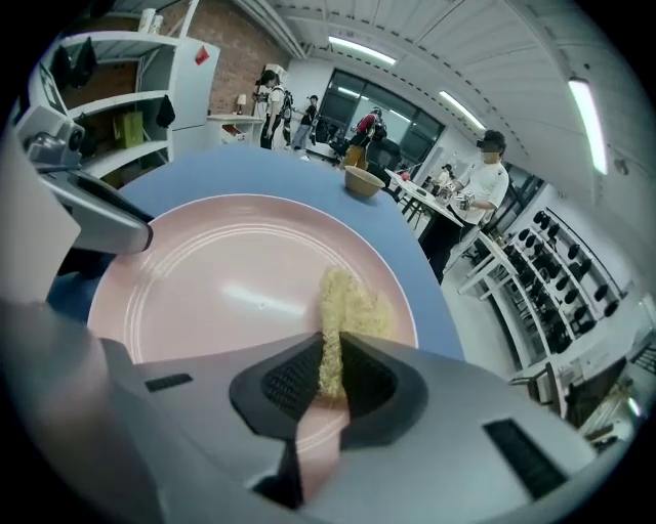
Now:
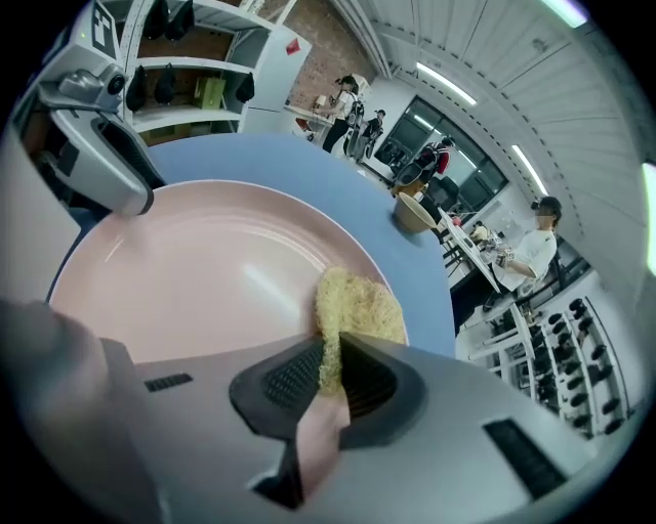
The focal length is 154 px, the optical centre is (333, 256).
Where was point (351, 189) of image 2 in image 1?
[302, 177]
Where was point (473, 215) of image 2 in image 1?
[419, 166]
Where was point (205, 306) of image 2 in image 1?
[229, 303]
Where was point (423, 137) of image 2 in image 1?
[352, 106]
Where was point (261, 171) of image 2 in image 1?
[219, 185]
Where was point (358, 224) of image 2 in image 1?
[319, 203]
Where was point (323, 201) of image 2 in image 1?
[283, 193]
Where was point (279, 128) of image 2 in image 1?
[208, 141]
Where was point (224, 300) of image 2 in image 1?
[243, 292]
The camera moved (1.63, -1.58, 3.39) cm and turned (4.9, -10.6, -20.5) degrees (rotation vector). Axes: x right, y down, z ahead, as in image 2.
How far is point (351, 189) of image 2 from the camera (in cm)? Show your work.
In image 1: (302, 177)
Lens distortion: small
With the camera's turn undone = (302, 177) rotated by (-4.9, 10.6, 20.5) degrees = (357, 192)
Parallax in x = 357 - 351 = 6 px, too small to triangulate
Estimated depth ≈ 32.9 cm
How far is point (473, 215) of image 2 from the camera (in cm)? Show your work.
In image 1: (419, 166)
Lens distortion: too large to triangulate
Estimated depth ≈ 340.3 cm
